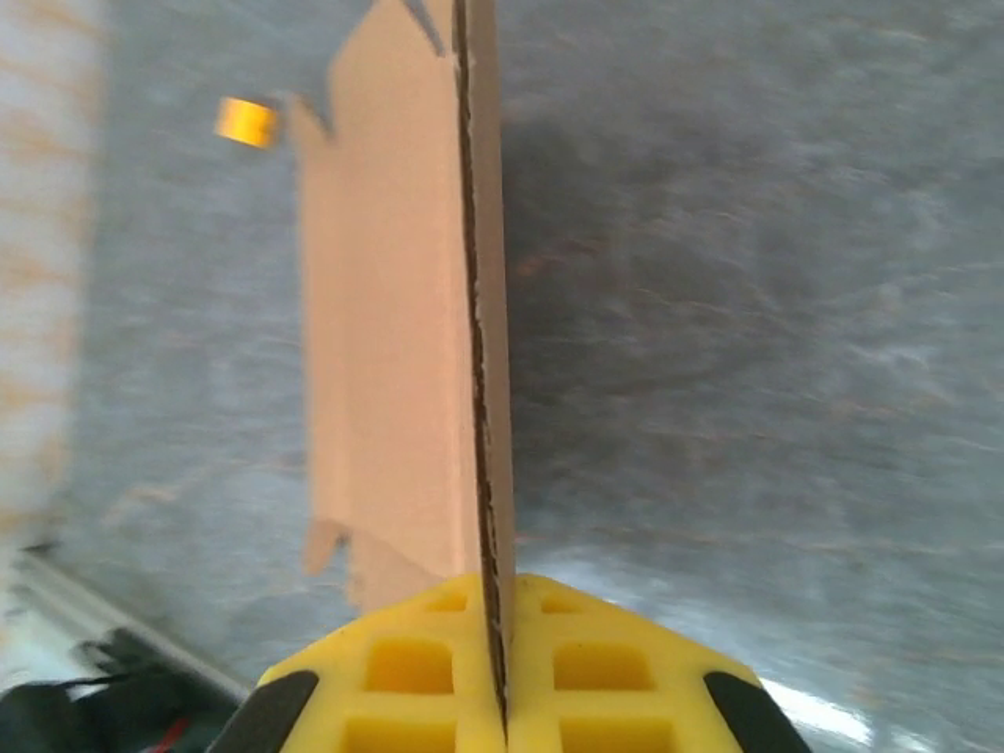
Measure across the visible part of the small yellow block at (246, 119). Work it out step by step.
Physical size ≈ 3.3 cm
Edges: (241, 141), (251, 102)
Size in pixels = √((251 − 241)² + (141 − 102)²) = 40 px
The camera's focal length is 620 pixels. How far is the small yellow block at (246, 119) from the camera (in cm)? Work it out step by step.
Distance = focal length × physical size ÷ size in pixels = 620 × 3.3 ÷ 40 = 51.1 cm
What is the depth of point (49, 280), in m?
0.697
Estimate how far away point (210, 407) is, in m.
0.540
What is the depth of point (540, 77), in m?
0.381
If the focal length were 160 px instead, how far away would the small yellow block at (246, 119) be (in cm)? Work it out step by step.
Distance = focal length × physical size ÷ size in pixels = 160 × 3.3 ÷ 40 = 13.2 cm
